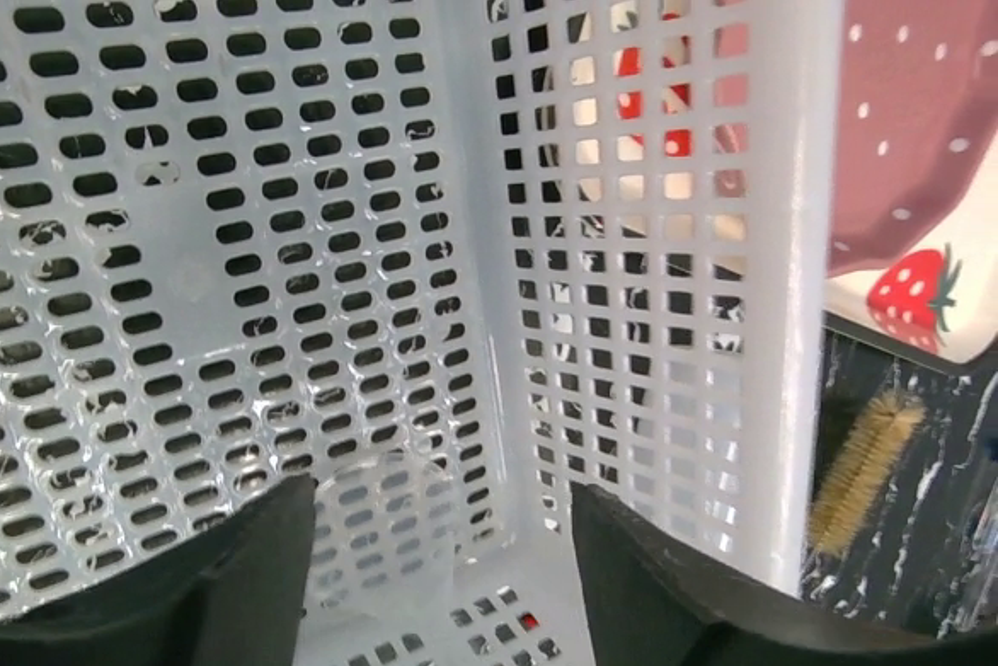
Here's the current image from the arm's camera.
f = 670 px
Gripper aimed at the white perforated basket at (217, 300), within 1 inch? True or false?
False.
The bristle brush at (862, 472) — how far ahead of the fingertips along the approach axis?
About 124 millimeters.
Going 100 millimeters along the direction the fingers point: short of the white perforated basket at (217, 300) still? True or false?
False.
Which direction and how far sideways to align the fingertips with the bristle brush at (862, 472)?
221 millimeters right.
